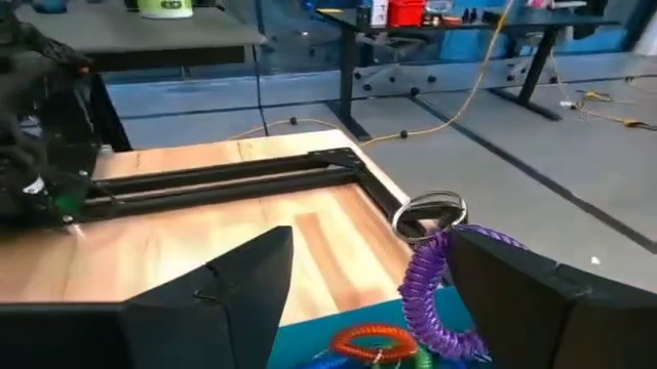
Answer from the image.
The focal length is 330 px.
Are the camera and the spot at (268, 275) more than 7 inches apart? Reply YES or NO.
NO.
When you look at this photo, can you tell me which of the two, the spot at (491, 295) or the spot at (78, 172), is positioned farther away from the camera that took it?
The spot at (78, 172).
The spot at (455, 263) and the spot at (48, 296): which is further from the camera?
The spot at (48, 296).
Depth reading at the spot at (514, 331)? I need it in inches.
2.9 inches.
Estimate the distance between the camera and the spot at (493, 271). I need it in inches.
3.2 inches.
